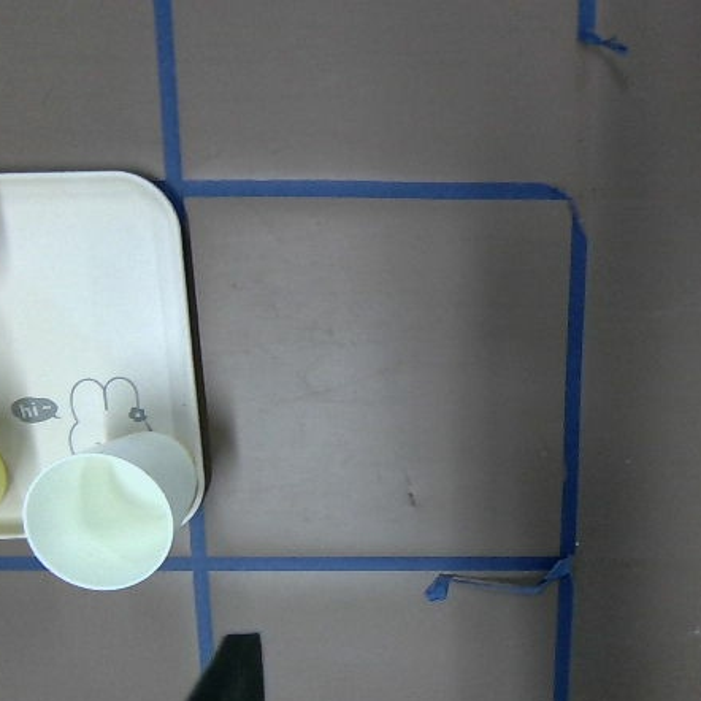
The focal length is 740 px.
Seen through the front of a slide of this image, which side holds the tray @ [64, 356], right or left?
Left.
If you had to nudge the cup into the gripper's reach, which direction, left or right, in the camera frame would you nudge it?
Right.
